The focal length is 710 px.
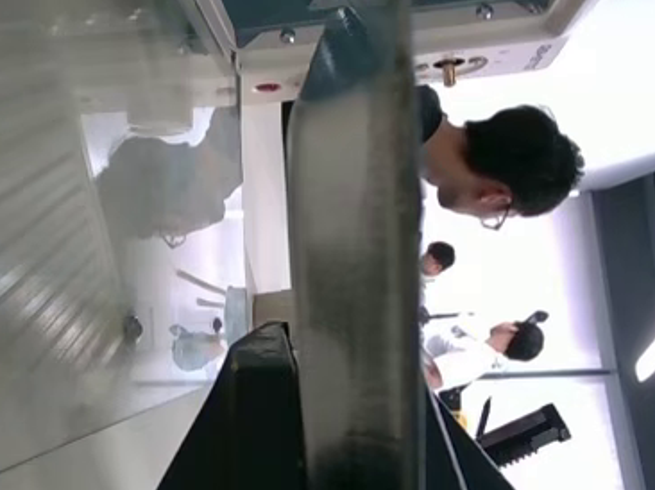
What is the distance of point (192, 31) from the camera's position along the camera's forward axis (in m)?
0.347

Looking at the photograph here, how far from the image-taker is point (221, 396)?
0.234 feet

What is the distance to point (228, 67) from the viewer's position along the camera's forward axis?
1.262ft

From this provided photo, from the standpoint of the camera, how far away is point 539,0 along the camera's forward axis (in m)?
0.354

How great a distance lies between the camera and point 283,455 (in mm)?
65

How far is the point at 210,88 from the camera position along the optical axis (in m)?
0.374

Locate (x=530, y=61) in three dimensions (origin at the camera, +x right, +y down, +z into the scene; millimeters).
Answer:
(108, -98, 399)

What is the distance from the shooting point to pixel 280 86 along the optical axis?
0.409 metres

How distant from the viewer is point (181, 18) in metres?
0.332

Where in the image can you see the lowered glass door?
(67,167)
